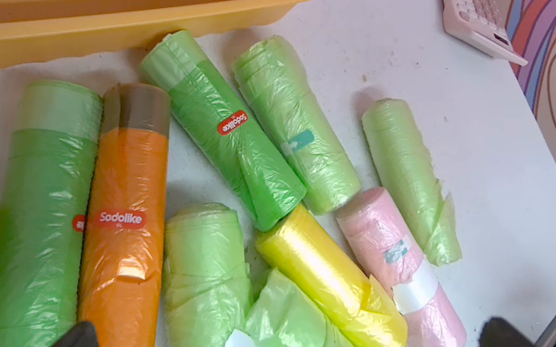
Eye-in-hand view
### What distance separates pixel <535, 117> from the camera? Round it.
Roughly 62 centimetres.

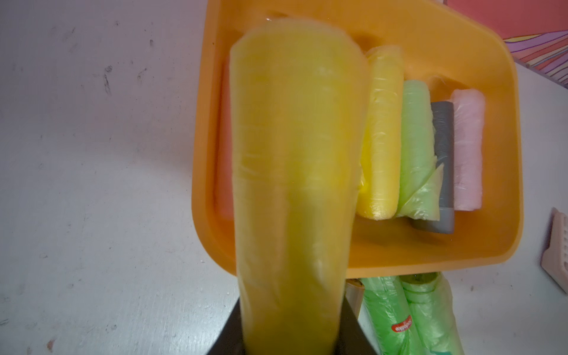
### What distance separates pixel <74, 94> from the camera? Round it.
Roughly 16 centimetres.

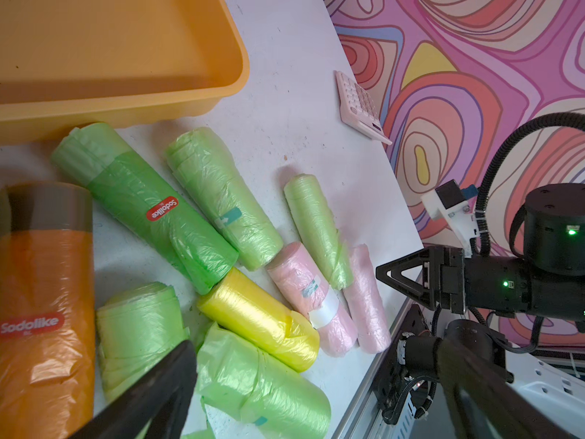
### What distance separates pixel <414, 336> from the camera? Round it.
Roughly 41 centimetres.

